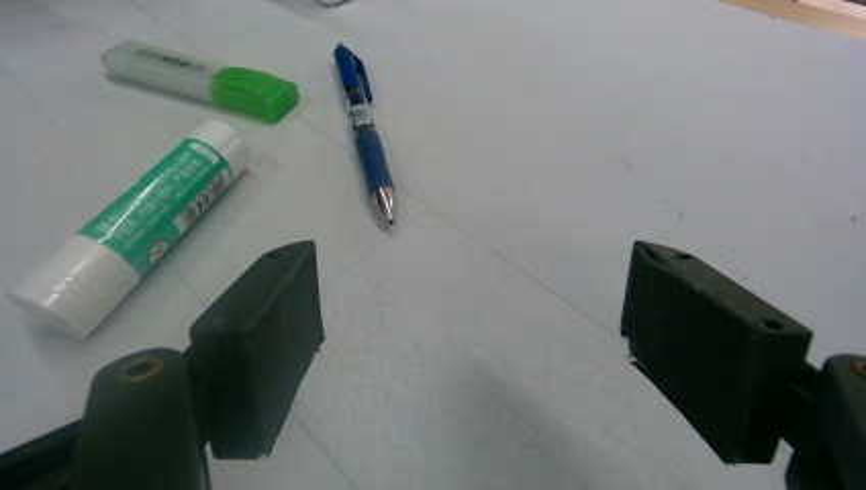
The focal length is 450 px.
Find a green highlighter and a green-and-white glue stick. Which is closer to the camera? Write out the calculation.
Green highlighter: pixel (203, 78), depth ~ 23.4 cm
Green-and-white glue stick: pixel (137, 223), depth ~ 15.6 cm
Comparison: 15.6 < 23.4
Closer: green-and-white glue stick
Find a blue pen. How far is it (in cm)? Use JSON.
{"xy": [364, 133], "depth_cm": 20.7}
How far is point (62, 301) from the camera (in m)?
0.138
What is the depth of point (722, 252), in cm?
17.8
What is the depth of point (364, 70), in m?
0.254
